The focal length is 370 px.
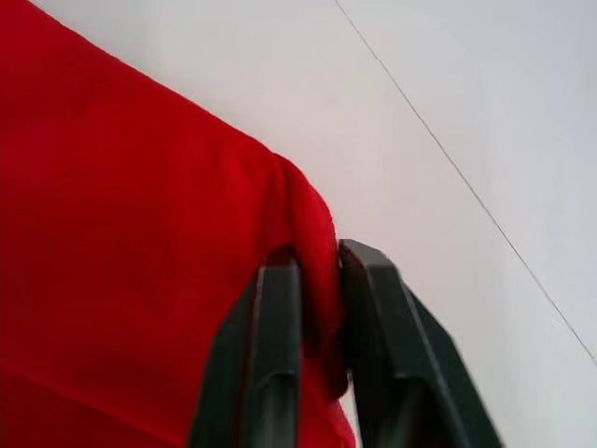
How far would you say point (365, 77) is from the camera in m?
0.175

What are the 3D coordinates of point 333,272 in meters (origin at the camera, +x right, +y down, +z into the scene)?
(0.007, 0.011, 0.077)

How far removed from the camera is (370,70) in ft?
0.582

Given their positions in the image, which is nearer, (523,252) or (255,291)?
(255,291)

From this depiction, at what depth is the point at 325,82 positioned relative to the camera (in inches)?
6.48

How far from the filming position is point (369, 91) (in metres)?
0.173

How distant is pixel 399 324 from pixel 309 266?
23 mm

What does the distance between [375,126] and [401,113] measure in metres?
0.019

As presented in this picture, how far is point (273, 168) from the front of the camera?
11.2 centimetres

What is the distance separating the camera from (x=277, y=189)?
0.107 meters

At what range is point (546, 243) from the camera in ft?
0.611

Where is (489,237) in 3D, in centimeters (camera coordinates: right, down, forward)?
(9.1, 0.8, 17.4)

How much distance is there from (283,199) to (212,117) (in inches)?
1.63

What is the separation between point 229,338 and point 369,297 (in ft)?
0.085

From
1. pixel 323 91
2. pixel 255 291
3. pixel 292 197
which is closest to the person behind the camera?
pixel 255 291

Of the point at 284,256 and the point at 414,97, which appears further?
the point at 414,97

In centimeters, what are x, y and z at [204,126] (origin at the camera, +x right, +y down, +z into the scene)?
(-3.0, -3.0, 11.7)

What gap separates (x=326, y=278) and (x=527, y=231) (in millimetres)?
155

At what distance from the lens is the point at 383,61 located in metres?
0.182

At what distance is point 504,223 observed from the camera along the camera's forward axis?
180 mm

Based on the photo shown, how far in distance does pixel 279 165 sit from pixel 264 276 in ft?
0.175

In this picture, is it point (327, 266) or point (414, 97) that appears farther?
point (414, 97)

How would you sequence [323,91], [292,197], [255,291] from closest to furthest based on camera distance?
1. [255,291]
2. [292,197]
3. [323,91]
